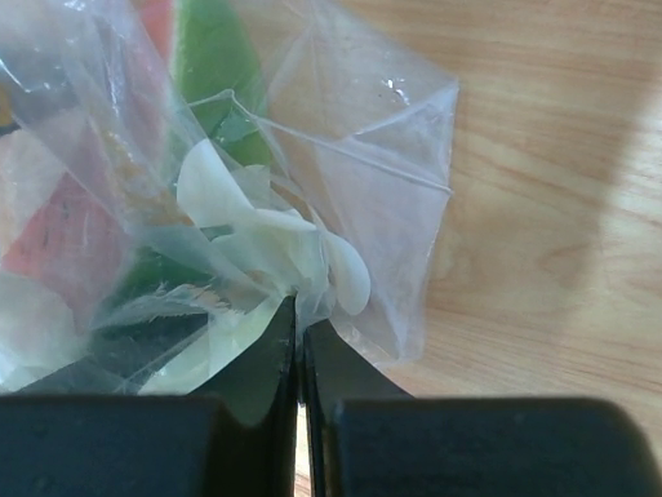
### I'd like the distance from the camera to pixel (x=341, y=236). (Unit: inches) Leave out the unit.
5.2

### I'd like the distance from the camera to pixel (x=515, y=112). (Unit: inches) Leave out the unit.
4.3

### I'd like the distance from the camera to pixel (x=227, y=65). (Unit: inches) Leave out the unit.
5.1

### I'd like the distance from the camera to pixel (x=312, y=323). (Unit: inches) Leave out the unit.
4.9

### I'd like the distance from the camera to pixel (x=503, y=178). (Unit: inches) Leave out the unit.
4.5

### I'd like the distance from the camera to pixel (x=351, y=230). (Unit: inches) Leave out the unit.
5.2

